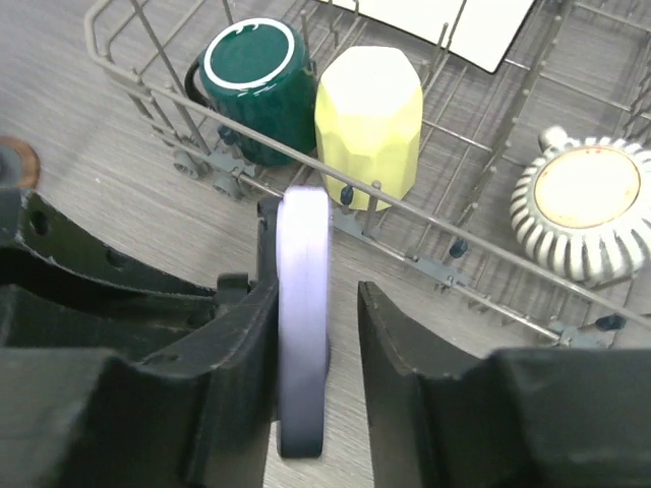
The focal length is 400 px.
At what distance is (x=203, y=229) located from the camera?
38.5 cm

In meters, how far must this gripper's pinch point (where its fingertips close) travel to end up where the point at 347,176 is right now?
0.094

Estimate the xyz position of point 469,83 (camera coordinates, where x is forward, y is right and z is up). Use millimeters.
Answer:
(416, 150, 168)

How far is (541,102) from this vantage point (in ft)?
1.345

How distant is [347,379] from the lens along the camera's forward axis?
34.3 centimetres

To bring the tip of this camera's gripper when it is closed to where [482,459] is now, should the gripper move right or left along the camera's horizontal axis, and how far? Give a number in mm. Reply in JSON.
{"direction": "right", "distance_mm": 19}

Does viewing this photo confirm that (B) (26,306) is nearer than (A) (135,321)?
Yes

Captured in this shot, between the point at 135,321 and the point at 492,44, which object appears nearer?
the point at 135,321

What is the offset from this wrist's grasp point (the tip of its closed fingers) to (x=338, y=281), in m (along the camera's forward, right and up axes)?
(0.218, 0.013, -0.017)

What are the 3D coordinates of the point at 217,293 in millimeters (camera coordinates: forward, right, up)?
(167, -46, -21)

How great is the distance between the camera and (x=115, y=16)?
1.515ft

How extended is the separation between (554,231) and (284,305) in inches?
8.75

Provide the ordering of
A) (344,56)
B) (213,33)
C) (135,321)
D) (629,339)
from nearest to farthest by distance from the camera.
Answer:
(135,321), (344,56), (629,339), (213,33)

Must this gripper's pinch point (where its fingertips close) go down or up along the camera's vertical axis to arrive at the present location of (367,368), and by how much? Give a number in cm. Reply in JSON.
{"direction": "down", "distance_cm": 2.0}

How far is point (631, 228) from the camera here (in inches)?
9.38

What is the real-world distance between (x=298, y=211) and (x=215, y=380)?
0.054 m

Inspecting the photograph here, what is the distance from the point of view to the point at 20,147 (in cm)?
40.9

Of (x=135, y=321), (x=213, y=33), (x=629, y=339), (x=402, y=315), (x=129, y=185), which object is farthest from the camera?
(x=213, y=33)

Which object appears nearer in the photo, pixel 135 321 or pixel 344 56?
pixel 135 321

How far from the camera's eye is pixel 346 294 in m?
0.364

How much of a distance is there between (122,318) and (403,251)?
0.884 feet

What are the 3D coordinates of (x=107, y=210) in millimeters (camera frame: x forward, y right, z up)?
(394, -219, 32)

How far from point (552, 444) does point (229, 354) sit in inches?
2.41

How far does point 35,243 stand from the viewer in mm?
115

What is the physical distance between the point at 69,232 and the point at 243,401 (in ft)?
0.292

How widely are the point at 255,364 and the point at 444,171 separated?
33.8 centimetres

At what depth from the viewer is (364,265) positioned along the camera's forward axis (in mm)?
371
